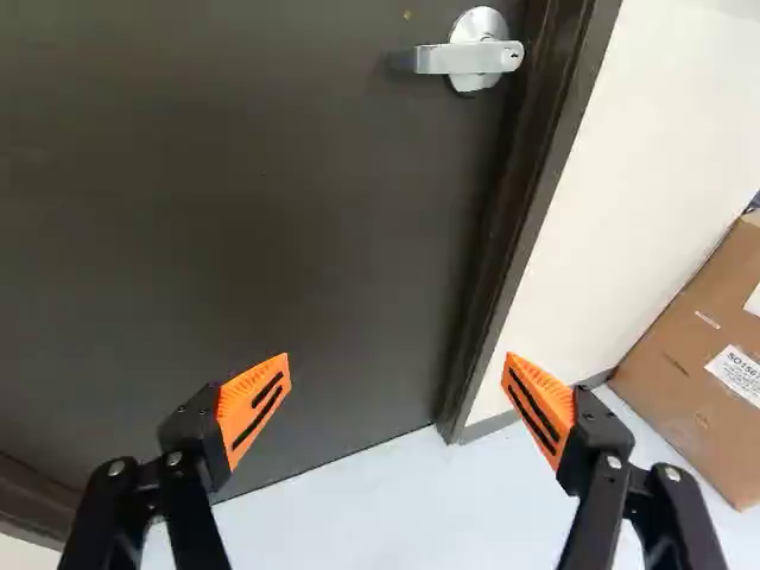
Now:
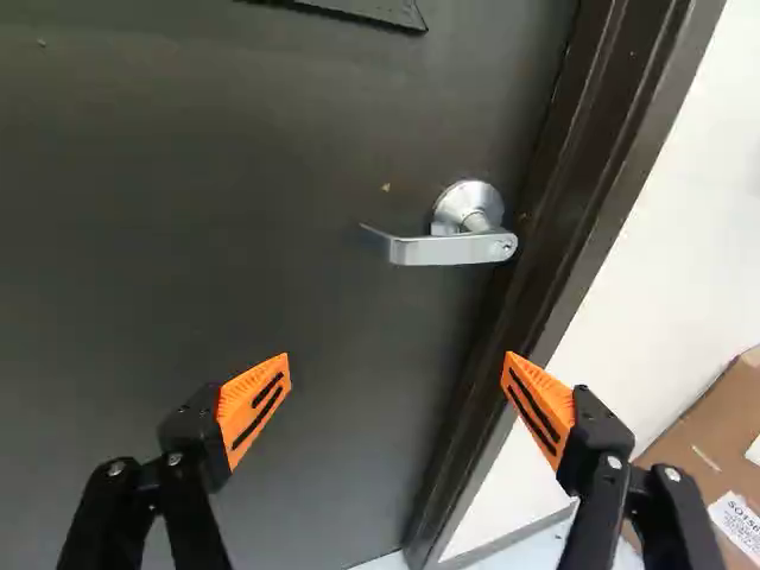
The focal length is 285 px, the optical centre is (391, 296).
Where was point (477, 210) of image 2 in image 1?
[486, 35]
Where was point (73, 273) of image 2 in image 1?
[166, 107]
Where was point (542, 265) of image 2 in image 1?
[546, 87]
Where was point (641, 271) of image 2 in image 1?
[636, 94]
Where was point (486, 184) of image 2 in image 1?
[492, 10]
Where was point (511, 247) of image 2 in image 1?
[518, 56]
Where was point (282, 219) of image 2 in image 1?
[322, 50]
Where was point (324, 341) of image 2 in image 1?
[362, 186]
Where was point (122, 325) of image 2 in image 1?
[205, 161]
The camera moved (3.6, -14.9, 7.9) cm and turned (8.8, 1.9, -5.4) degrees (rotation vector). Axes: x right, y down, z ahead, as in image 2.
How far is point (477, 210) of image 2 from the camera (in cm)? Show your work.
Match in image 1: (486, 35)
Lens distortion: small
Without the rotation = (486, 35) rotated by (-8.8, -1.9, 5.4) degrees = (485, 116)
Parallax in y = 116 - 210 = -94 px
Pixels from centre = 116 - 296 = -180 px
Depth = (focal length · move down - pixels from centre · move ahead) / parallax = (285 · (-14.9) - (-180) · 7.9) / (-94) = (-4246.5 - (-1422)) / (-94) = -2824.5 / (-94) = 30.0 cm
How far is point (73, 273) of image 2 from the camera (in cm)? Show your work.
Match in image 1: (166, 107)
Lens distortion: too large to triangulate
Estimated depth ≈ 22.3 cm
